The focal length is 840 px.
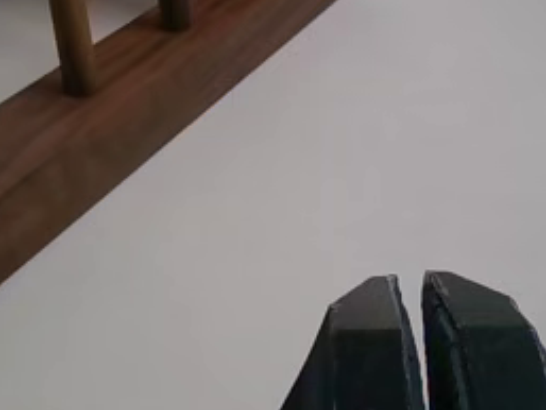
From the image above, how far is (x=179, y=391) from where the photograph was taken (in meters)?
0.16

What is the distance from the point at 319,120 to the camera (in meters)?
0.24

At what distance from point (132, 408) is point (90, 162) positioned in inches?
2.86

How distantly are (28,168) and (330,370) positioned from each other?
137 mm

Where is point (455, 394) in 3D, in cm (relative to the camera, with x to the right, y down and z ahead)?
(1.6, 1.7, 7.2)

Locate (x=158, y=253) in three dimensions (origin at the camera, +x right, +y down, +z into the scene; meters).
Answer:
(-0.026, 0.011, 0.194)

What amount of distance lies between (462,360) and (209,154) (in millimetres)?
156

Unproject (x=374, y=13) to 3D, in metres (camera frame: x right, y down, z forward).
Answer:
(0.035, -0.065, 0.287)

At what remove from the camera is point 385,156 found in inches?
8.78

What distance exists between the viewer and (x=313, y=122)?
236 mm

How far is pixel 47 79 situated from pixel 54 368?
8.7cm

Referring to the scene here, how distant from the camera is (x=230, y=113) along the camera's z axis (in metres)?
0.24

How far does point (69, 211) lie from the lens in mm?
205

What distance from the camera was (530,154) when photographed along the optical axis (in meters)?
0.22

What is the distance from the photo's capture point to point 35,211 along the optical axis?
0.20 m

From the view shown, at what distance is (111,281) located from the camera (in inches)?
7.34
